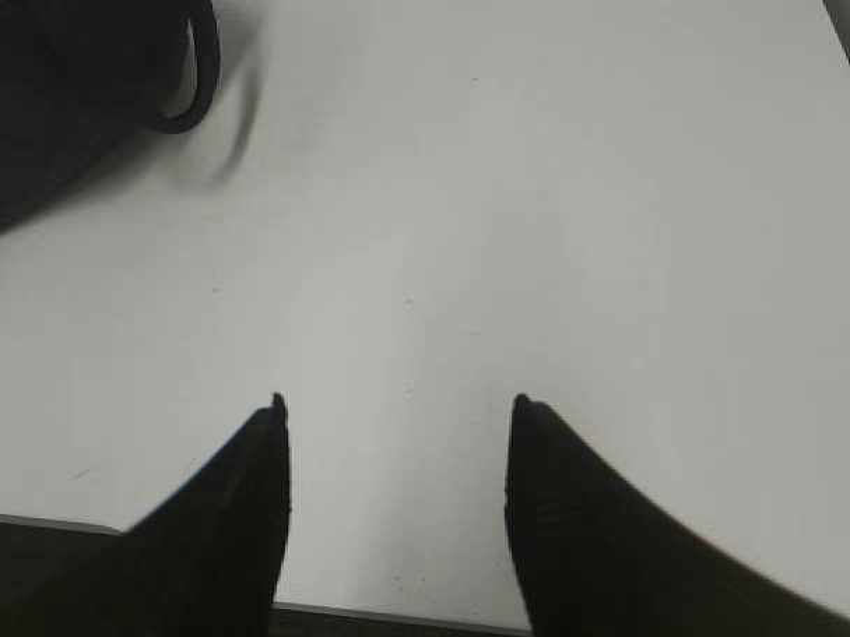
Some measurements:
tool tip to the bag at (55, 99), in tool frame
Left by 0.176 m, up by 0.023 m, forward by 0.283 m
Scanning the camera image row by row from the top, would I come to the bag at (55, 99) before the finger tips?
Yes
